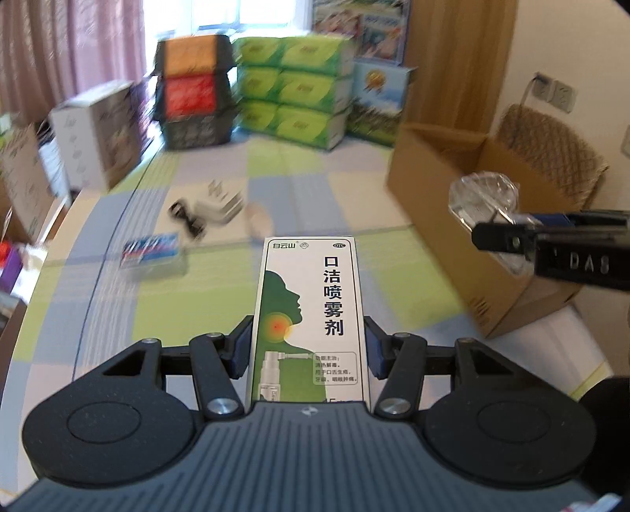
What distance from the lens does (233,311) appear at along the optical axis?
312 mm

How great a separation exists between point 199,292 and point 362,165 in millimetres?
424

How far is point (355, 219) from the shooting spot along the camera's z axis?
45.0 cm

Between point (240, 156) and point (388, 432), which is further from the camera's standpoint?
point (240, 156)

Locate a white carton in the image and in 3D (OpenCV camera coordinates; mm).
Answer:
[98, 126], at (-371, -219, 386)

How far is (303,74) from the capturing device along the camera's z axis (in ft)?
1.74

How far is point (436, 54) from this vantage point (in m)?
0.67

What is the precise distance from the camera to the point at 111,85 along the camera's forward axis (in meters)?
0.42

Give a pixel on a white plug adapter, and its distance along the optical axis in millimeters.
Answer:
(214, 209), 404 millimeters

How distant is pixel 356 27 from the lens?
0.52 metres

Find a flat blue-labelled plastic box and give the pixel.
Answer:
(152, 252)

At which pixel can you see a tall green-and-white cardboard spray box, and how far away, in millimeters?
(308, 314), 140 millimeters

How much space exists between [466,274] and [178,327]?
1.111 feet

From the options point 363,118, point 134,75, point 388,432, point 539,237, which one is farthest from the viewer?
point 134,75

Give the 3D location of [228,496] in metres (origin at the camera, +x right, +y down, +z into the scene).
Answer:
(-0.013, 0.041, 0.034)

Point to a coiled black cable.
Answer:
[185, 217]

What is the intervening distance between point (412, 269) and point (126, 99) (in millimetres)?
595

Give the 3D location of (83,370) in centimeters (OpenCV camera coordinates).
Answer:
(-24.0, 12.8, 22.6)

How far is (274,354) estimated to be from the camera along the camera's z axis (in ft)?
0.41

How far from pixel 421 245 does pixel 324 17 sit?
1.802ft

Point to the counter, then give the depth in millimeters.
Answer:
(165, 307), 305 millimeters

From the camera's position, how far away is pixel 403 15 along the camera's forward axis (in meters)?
0.48

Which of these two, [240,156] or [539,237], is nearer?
[539,237]
